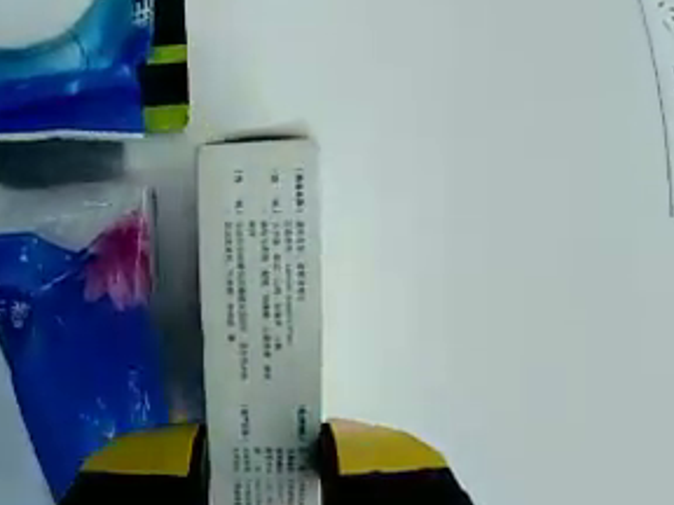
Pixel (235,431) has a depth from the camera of 10.8 cm.
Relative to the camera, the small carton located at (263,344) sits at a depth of 11.0 cm.
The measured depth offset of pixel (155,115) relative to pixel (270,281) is 4.4 cm.
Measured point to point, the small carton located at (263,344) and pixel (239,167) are 4.0 cm apart.
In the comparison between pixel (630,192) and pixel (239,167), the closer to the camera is pixel (239,167).
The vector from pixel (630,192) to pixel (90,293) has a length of 24.9 cm.
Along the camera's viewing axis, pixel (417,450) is 10.0 cm out.
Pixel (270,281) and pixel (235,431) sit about 3.6 cm from each other.
